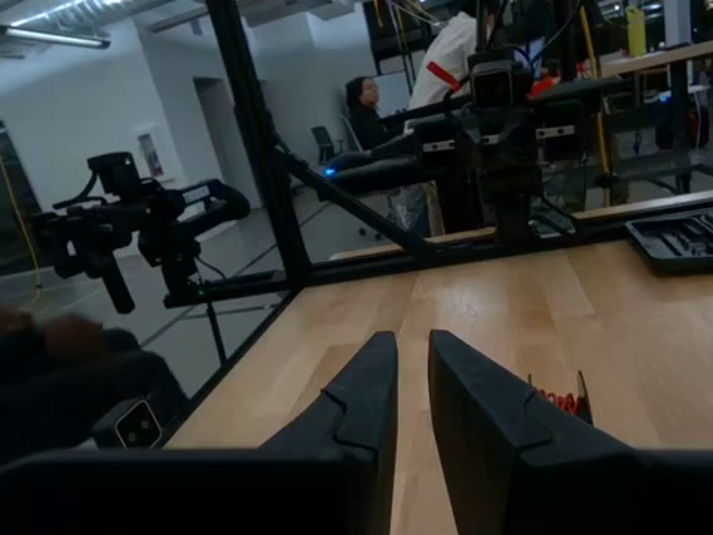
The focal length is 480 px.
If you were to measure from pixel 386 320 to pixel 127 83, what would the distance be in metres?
5.446

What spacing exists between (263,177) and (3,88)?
5589 millimetres

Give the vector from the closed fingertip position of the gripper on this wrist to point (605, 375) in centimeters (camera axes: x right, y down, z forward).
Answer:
(19.5, 7.1, 28.7)

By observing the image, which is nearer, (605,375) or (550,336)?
(605,375)

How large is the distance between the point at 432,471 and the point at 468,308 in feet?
0.902

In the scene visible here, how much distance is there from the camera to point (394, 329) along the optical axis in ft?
1.909

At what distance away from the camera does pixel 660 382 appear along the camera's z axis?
37.1cm

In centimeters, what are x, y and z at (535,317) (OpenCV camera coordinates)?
(19.7, 5.5, 52.4)

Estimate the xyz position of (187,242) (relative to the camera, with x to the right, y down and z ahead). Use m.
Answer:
(-0.301, -0.044, 0.869)

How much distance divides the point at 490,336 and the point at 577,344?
86 mm

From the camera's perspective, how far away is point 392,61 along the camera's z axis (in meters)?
4.718

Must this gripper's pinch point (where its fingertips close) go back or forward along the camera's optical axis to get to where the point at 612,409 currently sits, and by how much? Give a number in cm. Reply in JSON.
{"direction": "forward", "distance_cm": 24.7}

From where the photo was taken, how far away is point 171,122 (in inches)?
206.46

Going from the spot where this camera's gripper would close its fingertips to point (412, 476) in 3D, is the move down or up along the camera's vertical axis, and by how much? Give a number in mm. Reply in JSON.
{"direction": "down", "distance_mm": 131}

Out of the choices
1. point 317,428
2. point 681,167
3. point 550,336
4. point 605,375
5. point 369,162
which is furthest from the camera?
point 681,167

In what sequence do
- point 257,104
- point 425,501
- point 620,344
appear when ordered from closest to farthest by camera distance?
point 425,501
point 620,344
point 257,104

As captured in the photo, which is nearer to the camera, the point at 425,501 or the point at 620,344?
the point at 425,501

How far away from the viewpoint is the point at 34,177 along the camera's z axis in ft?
16.607

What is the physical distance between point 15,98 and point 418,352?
591.9cm

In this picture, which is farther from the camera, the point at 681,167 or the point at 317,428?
the point at 681,167

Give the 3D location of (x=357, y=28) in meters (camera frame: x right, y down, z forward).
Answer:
(0.010, -2.419, 4.891)

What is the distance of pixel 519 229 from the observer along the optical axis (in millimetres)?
724

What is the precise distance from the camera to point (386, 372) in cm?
8.3

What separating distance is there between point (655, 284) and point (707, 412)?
0.758 ft

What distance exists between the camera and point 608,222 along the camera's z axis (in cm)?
72.1

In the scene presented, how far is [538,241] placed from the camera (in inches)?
28.07

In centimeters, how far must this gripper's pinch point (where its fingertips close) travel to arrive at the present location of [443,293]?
54.6
